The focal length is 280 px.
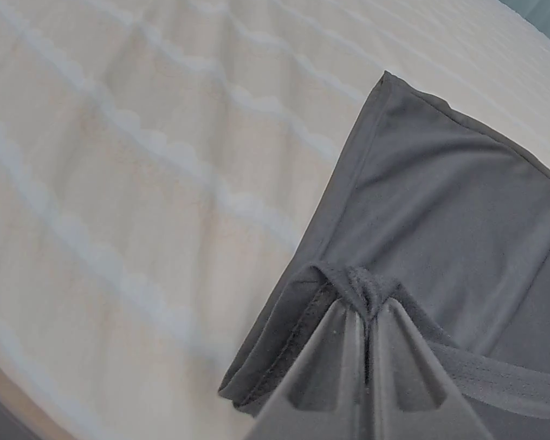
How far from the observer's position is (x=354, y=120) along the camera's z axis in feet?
0.74

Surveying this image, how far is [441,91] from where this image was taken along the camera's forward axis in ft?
0.88

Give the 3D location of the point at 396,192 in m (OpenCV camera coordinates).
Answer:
(0.085, -0.018, 0.188)

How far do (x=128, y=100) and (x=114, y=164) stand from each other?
54mm

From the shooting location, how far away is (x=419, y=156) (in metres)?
0.20

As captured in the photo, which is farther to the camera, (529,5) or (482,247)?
(529,5)

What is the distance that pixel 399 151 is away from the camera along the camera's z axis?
20.1 centimetres

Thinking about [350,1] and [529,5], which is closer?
[350,1]

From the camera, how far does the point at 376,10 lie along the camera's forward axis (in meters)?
0.32

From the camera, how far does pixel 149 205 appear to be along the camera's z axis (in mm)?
171

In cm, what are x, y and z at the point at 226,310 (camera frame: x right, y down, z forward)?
(-2.7, 4.8, 15.6)

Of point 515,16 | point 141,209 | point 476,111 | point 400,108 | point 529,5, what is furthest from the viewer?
point 529,5

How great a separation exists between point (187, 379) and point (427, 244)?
164mm

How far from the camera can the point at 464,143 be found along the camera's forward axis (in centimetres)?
21.8

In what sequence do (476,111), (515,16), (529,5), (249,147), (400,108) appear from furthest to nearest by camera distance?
1. (529,5)
2. (515,16)
3. (476,111)
4. (400,108)
5. (249,147)

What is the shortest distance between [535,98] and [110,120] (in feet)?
2.04

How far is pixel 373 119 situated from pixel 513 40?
66.5cm

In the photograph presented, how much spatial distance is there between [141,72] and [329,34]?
202 millimetres

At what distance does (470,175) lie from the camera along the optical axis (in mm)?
205

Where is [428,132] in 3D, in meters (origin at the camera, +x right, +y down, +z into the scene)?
(0.136, -0.076, 0.217)

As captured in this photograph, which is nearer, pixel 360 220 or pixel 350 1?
pixel 360 220

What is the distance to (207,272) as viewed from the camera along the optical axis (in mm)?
162

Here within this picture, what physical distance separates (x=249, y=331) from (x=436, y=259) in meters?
0.13
